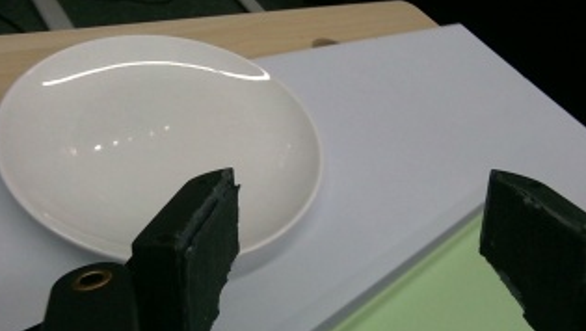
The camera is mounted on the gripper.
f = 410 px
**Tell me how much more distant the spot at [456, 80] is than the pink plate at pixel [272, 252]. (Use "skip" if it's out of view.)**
skip

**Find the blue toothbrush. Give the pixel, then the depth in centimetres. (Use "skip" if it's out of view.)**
skip

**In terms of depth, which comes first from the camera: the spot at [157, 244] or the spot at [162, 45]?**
the spot at [157, 244]

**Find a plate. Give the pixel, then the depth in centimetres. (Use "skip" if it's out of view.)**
[155, 134], 29.3 centimeters

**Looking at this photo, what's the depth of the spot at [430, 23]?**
61.6 centimeters

